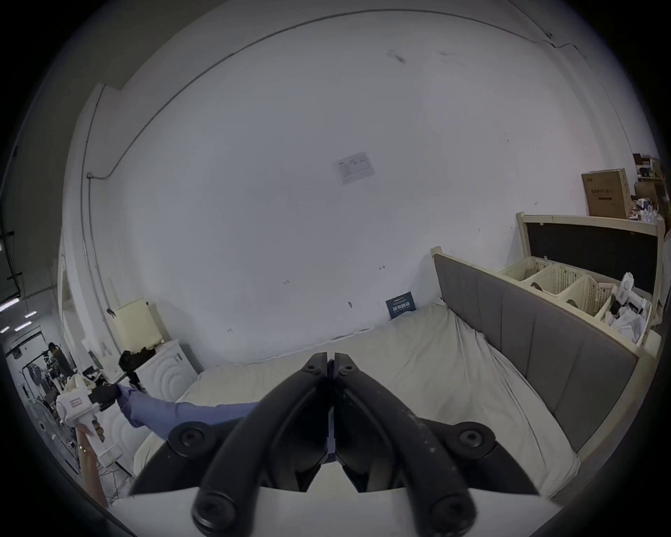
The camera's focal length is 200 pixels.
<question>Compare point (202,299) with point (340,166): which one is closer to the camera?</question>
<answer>point (340,166)</answer>
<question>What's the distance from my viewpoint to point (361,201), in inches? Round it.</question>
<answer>45</answer>
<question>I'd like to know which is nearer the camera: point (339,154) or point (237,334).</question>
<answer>point (339,154)</answer>
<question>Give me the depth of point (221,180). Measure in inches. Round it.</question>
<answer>46</answer>
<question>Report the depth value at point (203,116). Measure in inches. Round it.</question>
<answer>42</answer>
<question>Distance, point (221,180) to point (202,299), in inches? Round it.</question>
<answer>37</answer>
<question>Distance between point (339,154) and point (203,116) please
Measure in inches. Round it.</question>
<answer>49</answer>
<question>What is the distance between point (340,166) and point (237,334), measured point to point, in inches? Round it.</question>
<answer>56</answer>
